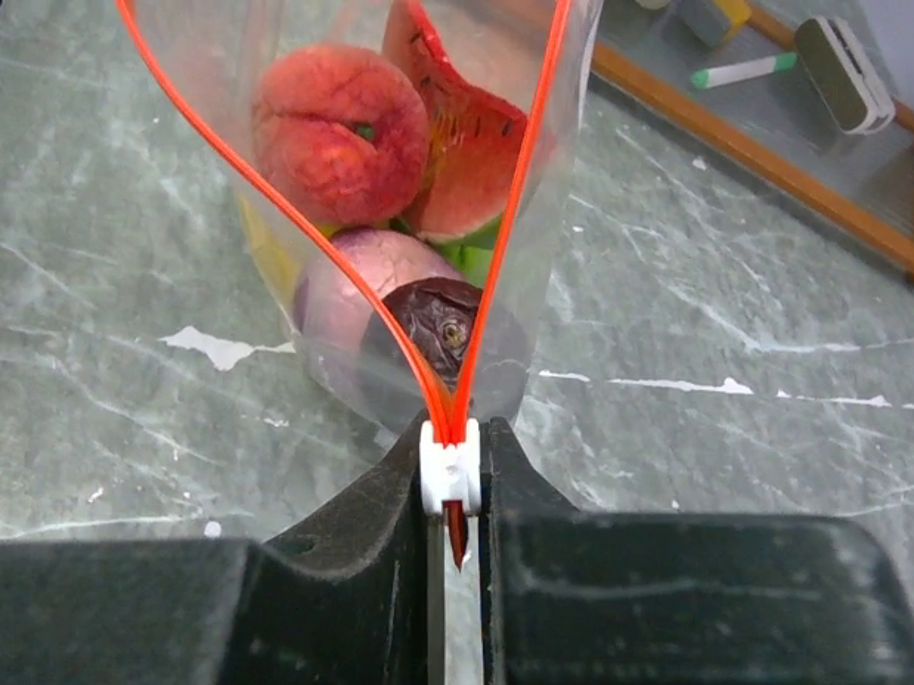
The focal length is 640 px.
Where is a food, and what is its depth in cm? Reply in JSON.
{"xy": [341, 126], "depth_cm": 21.1}
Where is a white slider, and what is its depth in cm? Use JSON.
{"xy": [449, 464], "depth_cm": 11.5}
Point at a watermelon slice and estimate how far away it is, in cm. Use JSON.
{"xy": [454, 213], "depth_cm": 22.0}
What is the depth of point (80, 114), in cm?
31.8
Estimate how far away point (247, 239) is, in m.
0.319
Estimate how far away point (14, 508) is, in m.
0.241
